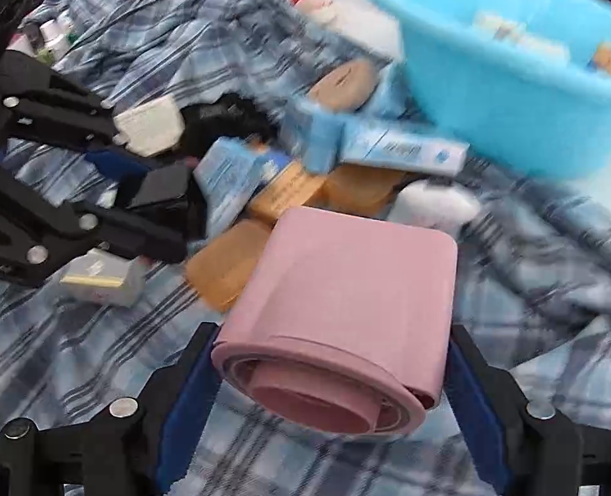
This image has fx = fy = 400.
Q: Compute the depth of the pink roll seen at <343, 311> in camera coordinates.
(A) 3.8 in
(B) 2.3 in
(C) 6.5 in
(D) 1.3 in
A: A
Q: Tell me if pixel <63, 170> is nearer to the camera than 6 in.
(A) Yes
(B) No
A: B
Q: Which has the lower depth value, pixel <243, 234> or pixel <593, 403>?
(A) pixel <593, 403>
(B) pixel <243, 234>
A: A
